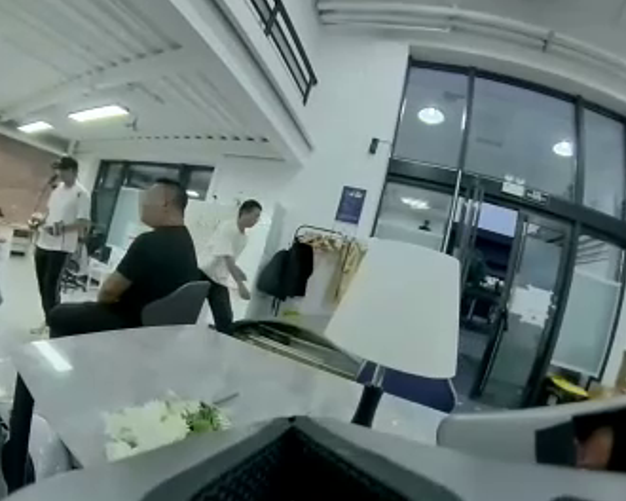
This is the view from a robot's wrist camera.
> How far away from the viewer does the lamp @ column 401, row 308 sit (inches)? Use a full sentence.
The z-distance from the camera to the lamp @ column 401, row 308 is 15 inches.
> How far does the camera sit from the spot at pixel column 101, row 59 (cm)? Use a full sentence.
The spot at pixel column 101, row 59 has a depth from the camera of 226 centimeters.
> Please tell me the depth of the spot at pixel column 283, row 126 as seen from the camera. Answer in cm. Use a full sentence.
From the viewpoint of this photo, the spot at pixel column 283, row 126 is 302 centimeters away.
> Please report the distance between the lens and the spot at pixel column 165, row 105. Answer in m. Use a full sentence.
From where the picture was taken, the spot at pixel column 165, row 105 is about 3.19 meters away.
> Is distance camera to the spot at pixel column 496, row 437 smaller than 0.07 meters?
no
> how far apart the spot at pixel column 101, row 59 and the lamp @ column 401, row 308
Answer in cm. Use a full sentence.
As the crow flies, the spot at pixel column 101, row 59 to the lamp @ column 401, row 308 is 362 centimeters.
